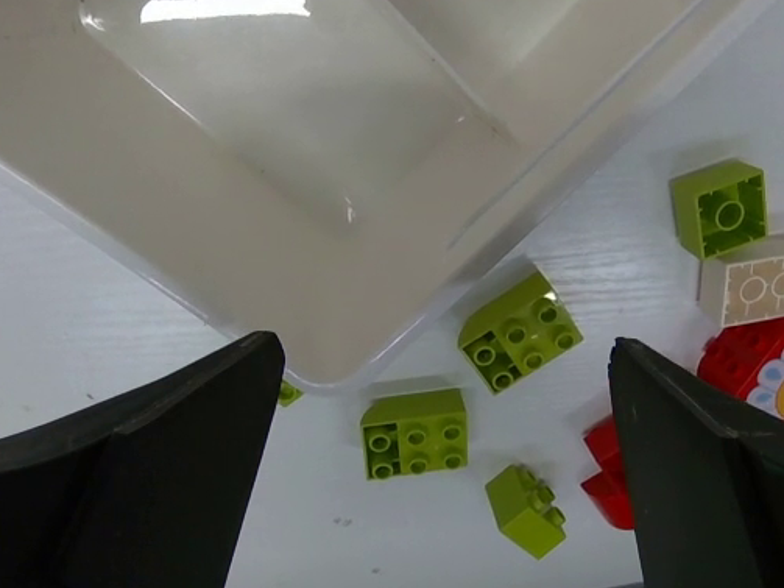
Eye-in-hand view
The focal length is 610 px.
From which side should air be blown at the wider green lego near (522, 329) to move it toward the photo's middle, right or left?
right
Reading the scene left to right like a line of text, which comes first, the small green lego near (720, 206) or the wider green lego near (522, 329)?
the wider green lego
